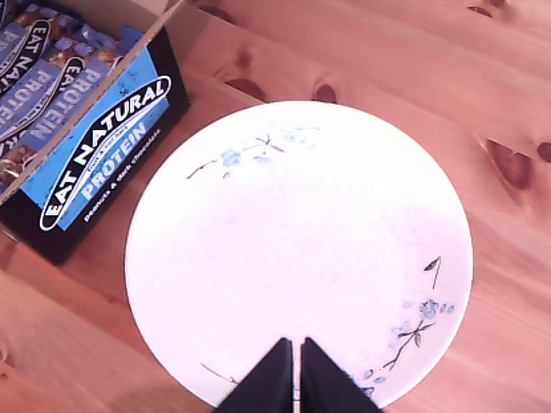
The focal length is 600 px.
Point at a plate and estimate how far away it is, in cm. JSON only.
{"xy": [299, 221], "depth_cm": 37.2}
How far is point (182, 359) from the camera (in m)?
0.323
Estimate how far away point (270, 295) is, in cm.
35.5
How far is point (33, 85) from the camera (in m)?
0.378
